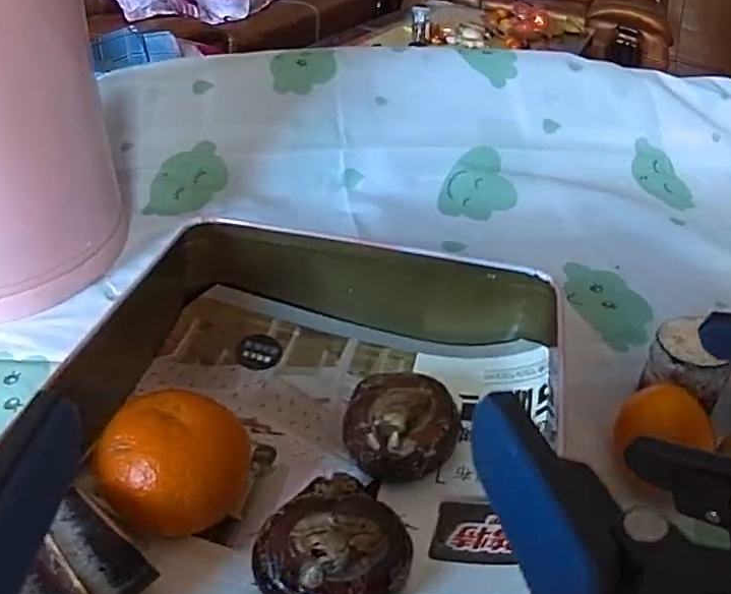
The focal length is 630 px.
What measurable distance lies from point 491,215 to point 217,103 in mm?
183

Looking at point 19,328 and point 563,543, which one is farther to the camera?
point 19,328

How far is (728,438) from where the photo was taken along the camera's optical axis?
0.658 ft

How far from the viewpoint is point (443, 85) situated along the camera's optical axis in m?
0.397

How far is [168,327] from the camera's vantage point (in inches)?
9.68

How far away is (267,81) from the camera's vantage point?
0.381 metres

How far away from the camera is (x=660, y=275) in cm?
31.0

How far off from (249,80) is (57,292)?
0.194 m

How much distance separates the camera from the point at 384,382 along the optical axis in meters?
0.208

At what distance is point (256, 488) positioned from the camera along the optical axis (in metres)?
0.196

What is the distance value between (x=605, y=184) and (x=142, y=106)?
306 mm

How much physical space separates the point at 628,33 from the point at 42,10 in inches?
130.48

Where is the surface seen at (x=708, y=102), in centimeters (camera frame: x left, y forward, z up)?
(-27.7, 42.1, 14.3)

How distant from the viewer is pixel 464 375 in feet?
0.794

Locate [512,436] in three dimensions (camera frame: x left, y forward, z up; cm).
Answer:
(-2.6, 10.4, -2.4)

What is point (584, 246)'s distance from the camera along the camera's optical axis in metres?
0.331

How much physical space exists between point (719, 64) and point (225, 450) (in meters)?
4.576

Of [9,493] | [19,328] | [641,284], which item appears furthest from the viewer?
[641,284]

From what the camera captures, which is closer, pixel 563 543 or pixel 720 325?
pixel 563 543

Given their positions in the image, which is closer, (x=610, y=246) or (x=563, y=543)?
(x=563, y=543)

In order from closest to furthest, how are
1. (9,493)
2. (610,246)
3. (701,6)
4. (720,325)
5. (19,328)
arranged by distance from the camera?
(9,493) < (720,325) < (19,328) < (610,246) < (701,6)

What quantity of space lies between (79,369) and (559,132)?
34.2 centimetres

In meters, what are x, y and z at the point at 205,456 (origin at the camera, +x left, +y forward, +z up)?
(0.044, 0.168, -0.046)
